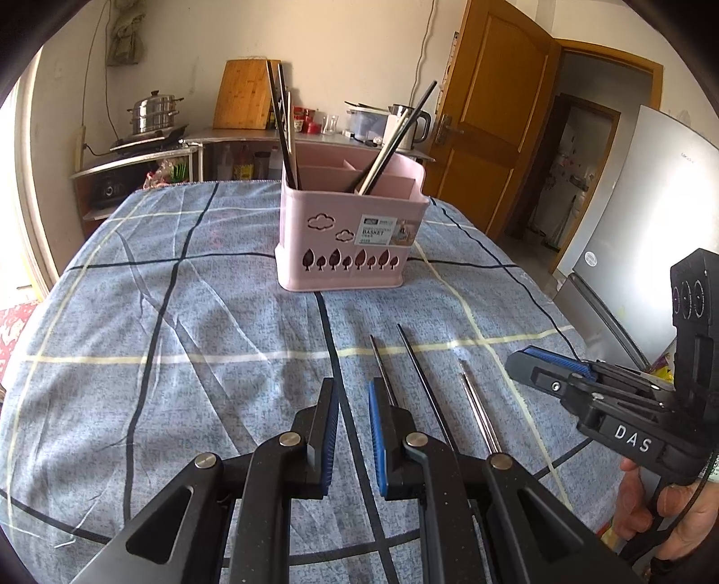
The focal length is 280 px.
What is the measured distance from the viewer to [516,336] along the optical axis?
0.980 feet

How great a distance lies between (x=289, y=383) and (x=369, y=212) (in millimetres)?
168

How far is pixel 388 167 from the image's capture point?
0.998 feet

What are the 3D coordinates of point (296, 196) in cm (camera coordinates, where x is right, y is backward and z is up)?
(-5.1, -21.9, 10.2)

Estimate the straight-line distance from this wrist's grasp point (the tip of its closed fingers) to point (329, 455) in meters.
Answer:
0.054

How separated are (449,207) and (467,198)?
44.01 inches

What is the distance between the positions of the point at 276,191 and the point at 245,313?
0.341m

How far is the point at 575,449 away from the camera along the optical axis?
0.621 feet

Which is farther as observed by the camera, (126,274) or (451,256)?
(451,256)

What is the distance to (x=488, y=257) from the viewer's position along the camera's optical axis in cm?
44.8

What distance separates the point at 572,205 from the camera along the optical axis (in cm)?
277.4

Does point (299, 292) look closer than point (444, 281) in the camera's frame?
Yes

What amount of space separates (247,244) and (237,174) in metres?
1.276

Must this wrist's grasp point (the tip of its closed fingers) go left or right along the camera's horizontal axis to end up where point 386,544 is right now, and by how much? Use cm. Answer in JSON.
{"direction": "right", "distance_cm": 1.9}

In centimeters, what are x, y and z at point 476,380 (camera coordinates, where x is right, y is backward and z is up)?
(11.3, -23.9, -6.2)

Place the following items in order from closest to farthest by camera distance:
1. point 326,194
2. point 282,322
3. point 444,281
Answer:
point 326,194 < point 282,322 < point 444,281

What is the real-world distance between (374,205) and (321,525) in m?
0.260

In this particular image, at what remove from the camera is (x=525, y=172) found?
144.2 centimetres

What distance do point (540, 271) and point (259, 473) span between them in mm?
3029

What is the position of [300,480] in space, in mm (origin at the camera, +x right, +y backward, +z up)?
(-16, -68, -47)

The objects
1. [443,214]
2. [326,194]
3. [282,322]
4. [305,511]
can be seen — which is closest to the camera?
[305,511]

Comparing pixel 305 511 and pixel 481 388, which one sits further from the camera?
pixel 481 388

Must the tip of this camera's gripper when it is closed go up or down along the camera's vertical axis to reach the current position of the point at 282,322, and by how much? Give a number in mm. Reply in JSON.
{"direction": "up", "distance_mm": 28}

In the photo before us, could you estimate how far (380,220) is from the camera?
26.0 cm

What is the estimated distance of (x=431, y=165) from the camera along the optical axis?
1.320 m

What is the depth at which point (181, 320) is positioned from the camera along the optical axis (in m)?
0.219

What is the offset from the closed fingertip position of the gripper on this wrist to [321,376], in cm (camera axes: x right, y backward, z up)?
(-2.7, -8.4, -1.4)
